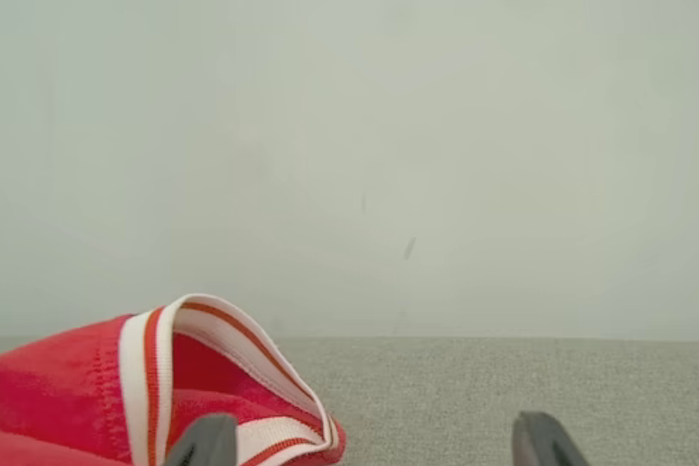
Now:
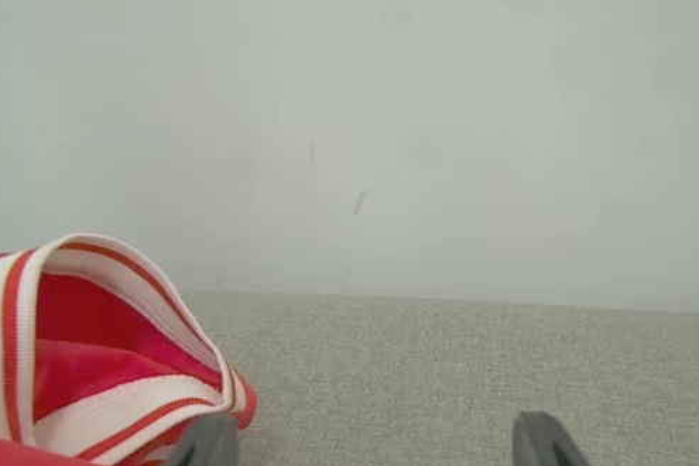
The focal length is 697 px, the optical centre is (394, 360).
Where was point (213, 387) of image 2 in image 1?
[312, 428]
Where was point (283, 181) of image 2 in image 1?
[339, 233]
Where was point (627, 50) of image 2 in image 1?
[662, 97]
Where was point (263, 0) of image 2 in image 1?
[319, 70]
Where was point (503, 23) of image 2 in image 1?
[543, 79]
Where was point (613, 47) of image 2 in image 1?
[648, 95]
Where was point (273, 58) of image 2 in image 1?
[328, 121]
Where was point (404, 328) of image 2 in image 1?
[466, 366]
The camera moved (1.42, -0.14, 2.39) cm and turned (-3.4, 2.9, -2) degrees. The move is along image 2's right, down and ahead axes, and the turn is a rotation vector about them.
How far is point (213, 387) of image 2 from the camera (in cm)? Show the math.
In image 1: (312, 428)
Lens distortion: small
Without the rotation = (312, 428) rotated by (3.4, -2.9, 2) degrees = (275, 383)
Disparity in x = 275 - 213 = 62 px
Pixels from centre = 275 - 394 = -119 px
Depth = (focal length * move right - pixels from centre * move ahead) / disparity = (697 * 1.42 - (-119) * 2.39) / 62 = (989.74 - (-284.41)) / 62 = 1274.15 / 62 = 20.6 cm
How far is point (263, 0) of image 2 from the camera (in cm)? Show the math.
In image 1: (319, 70)
Lens distortion: small
Without the rotation = (319, 70) rotated by (3.4, -2.9, 2) degrees = (292, 15)
Disparity in x = 292 - 263 = 29 px
Pixels from centre = 292 - 394 = -102 px
Depth = (focal length * move right - pixels from centre * move ahead) / disparity = (697 * 1.42 - (-102) * 2.39) / 29 = (989.74 - (-243.78)) / 29 = 1233.52 / 29 = 42.5 cm
